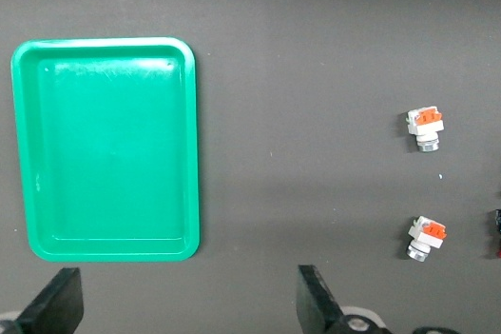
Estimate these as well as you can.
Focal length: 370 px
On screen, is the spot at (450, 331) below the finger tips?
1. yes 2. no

1.

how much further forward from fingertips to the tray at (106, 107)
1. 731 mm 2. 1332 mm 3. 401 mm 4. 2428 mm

3.

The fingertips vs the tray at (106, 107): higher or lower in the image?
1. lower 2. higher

1.

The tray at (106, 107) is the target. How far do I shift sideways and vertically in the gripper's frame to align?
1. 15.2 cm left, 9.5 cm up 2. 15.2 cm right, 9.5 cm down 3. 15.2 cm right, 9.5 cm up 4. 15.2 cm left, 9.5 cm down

1.

